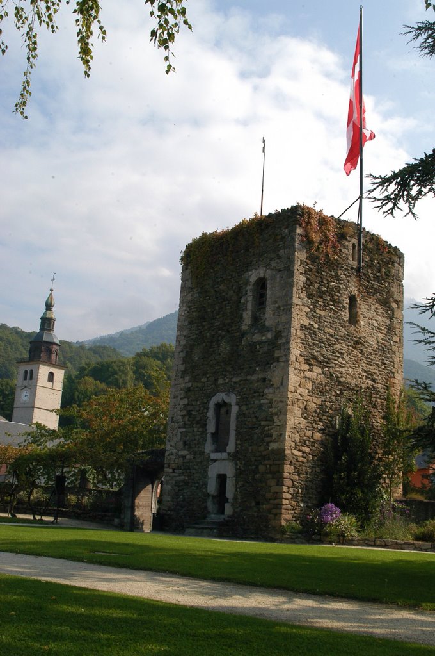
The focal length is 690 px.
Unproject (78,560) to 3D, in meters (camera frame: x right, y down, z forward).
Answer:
(-1.91, 3.19, 9.52)

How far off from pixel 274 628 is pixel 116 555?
207 inches

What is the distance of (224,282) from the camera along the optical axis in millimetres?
21312

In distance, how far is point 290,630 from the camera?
5.50m

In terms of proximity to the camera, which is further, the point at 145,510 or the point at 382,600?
the point at 145,510

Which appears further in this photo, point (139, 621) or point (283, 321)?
point (283, 321)

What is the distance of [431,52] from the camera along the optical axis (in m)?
11.4

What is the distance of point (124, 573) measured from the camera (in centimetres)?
845

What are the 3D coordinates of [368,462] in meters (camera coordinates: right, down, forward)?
(4.21, 3.75, 19.30)

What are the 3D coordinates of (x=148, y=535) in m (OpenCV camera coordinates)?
(-1.65, 4.93, 16.45)

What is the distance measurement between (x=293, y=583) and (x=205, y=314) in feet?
45.0

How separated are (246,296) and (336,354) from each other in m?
3.10

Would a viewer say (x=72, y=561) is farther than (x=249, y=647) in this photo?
Yes

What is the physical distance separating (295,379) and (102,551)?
353 inches

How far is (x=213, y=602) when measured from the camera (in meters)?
6.68

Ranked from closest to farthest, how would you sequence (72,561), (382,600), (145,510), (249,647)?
(249,647) < (382,600) < (72,561) < (145,510)

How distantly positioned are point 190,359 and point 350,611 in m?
15.0

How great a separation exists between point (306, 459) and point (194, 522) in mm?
3815

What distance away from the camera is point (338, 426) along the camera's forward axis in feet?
63.6

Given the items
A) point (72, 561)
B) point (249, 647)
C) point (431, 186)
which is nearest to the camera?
point (249, 647)

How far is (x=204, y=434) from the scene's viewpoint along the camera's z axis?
20469 mm

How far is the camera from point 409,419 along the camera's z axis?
21.7 m

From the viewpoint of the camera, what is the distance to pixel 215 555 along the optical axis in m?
11.2
